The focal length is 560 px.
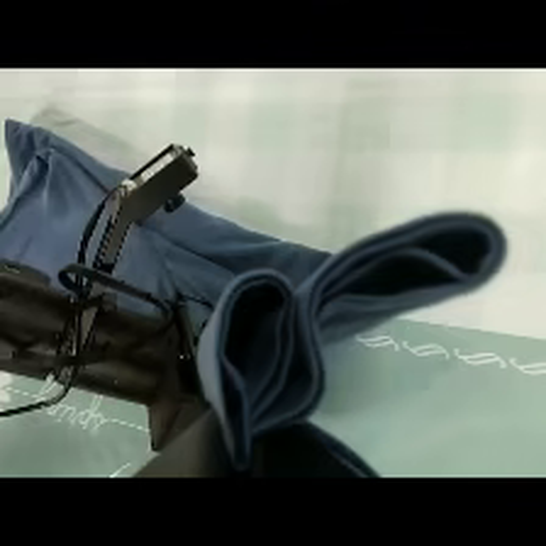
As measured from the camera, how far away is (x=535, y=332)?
0.369 metres

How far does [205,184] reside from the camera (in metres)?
0.482

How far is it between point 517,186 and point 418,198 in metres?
0.063

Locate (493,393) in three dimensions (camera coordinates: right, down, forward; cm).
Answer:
(17.4, 6.1, 38.0)

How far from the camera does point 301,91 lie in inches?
17.18

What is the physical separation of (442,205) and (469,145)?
0.143ft

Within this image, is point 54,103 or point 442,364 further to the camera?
point 54,103

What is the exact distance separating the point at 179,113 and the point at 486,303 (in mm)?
297

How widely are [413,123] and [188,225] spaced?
0.196 meters

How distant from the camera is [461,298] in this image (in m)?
0.389

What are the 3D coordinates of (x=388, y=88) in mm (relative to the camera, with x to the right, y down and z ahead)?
(110, -155, 405)

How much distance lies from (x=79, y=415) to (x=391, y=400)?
30.4 centimetres

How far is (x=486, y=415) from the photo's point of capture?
1.255 ft

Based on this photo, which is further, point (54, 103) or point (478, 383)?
point (54, 103)

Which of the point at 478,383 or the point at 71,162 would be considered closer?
the point at 478,383

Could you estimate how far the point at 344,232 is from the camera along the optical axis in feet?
1.400

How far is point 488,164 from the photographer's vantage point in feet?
1.237

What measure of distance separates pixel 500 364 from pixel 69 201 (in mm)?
398

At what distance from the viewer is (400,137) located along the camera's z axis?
0.403 meters

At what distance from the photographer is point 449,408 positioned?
0.393 metres

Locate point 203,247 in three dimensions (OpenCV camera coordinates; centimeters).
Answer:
(-2.8, -4.7, 47.3)
